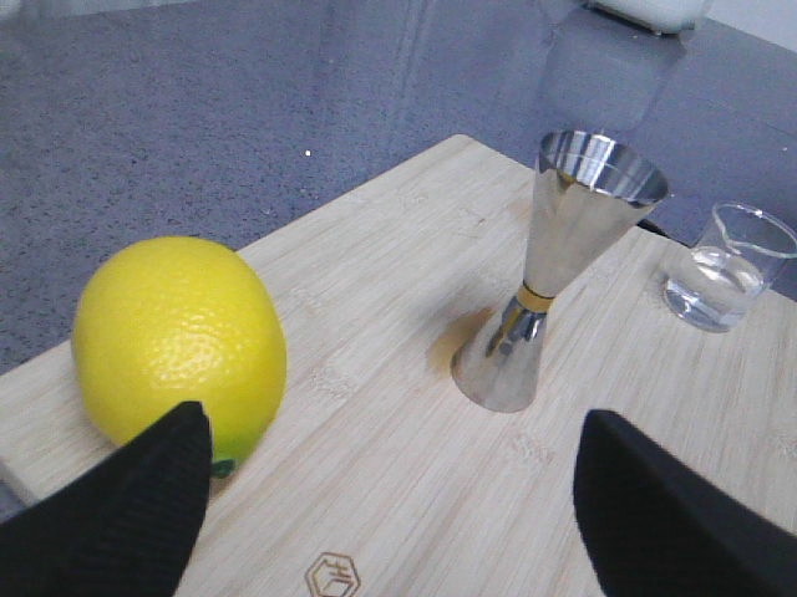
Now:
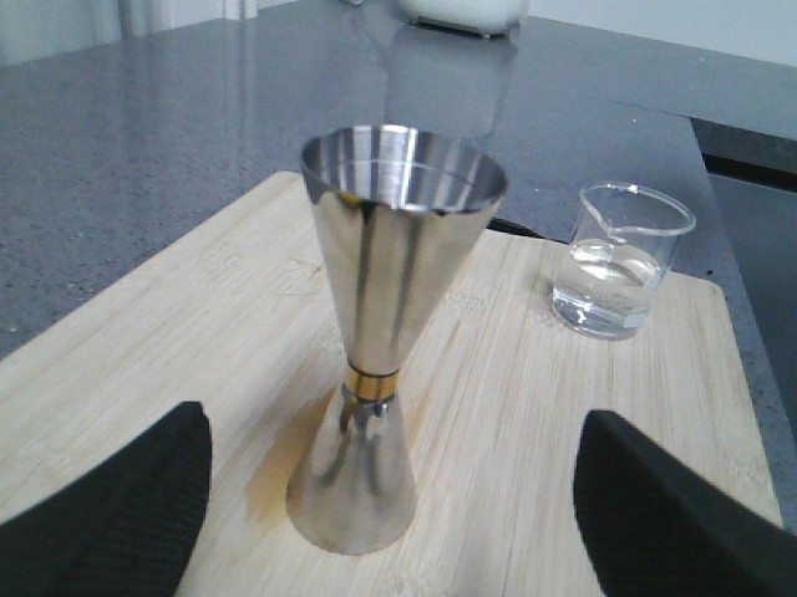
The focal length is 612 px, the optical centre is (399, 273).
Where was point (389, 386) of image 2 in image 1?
[545, 305]
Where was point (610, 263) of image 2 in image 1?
[723, 269]
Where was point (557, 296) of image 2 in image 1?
[670, 287]
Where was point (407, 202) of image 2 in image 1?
[596, 187]
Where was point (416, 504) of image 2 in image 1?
[536, 394]
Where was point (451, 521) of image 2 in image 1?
[557, 411]
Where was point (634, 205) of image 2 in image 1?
[755, 227]
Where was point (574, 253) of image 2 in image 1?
[694, 254]
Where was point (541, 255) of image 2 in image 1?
[664, 251]
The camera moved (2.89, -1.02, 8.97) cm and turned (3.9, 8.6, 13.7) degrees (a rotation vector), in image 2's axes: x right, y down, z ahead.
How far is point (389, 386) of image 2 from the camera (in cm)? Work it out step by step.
In image 1: (545, 305)
Lens distortion: small
Without the rotation = (545, 305) rotated by (-3.9, -8.6, -13.7) degrees = (460, 321)
Disparity in x = 460 − 389 = 71 px
Pixels from centre = 460 − 399 = 61 px
Depth = (focal length × move right − pixels from centre × move ahead) ÷ disparity = (612 × 2.89 − 61 × 8.97) ÷ 71 = (1768.68 − 547.17) ÷ 71 = 1221.51 ÷ 71 = 17.2 cm
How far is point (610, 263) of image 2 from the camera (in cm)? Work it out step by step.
In image 1: (723, 269)
Lens distortion: small
Without the rotation = (723, 269) rotated by (-3.9, -8.6, -13.7) degrees = (609, 248)
Disparity in y = 248 − 263 = -15 px
Pixels from centre = 248 − 273 = -25 px
Depth = (focal length × move down − pixels from centre × move ahead) ÷ disparity = (612 × (-1.02) − (-25) × 8.97) ÷ (-15) = (-624.24 − (-224.25)) ÷ (-15) = -399.99 ÷ (-15) = 26.7 cm
